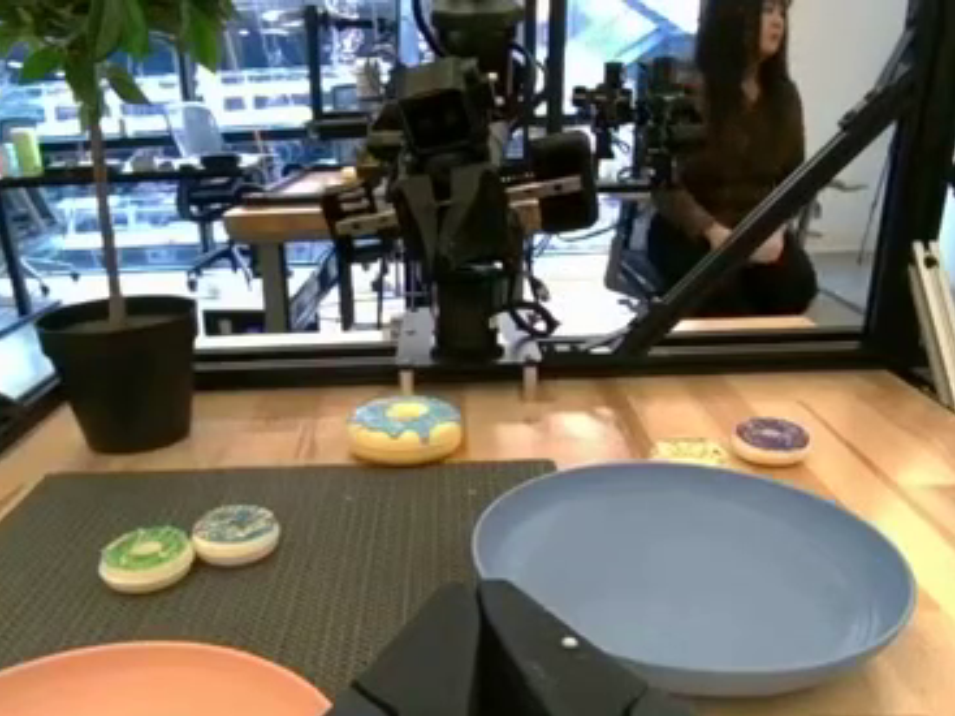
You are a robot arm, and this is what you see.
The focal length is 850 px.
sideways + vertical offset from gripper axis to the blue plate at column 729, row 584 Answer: It's 142 millimeters right and 127 millimeters down.
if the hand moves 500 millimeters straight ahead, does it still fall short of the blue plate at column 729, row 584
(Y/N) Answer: N
